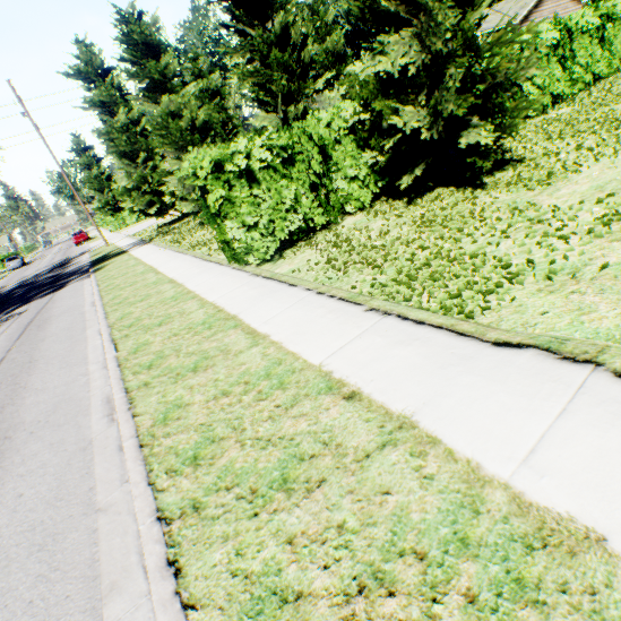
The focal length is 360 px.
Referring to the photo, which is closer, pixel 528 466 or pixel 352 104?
pixel 528 466

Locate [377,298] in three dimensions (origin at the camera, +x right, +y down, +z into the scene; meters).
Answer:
(0.96, -0.19, 5.17)

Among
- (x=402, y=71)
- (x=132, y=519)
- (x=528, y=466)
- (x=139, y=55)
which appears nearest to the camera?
(x=528, y=466)

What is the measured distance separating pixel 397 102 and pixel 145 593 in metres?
8.30

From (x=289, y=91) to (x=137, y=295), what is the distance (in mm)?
10938

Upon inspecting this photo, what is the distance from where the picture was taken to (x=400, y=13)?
22.3 feet

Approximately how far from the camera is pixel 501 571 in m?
1.92

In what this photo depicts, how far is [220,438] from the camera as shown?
11.9ft

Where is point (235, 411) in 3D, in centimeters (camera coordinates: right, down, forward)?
(-79, 105, 392)

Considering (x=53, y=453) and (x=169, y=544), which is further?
(x=53, y=453)

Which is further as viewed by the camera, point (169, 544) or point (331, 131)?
point (331, 131)

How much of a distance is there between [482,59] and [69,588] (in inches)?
376

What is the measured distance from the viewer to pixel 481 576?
1.93m

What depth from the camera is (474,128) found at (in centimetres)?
717

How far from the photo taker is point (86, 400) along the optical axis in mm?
5729

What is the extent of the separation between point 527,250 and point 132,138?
26.1 meters

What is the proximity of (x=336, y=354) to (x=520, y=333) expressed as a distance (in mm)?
1879

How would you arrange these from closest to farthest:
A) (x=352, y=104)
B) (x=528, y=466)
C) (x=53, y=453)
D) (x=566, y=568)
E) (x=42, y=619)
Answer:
1. (x=566, y=568)
2. (x=528, y=466)
3. (x=42, y=619)
4. (x=53, y=453)
5. (x=352, y=104)

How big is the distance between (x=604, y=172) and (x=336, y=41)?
66.7 ft

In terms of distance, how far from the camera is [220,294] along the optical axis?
7.66 meters

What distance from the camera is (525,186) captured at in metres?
7.03

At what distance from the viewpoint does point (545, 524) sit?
2.02 m

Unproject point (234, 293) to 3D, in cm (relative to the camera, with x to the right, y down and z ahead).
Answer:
(-153, -37, 738)
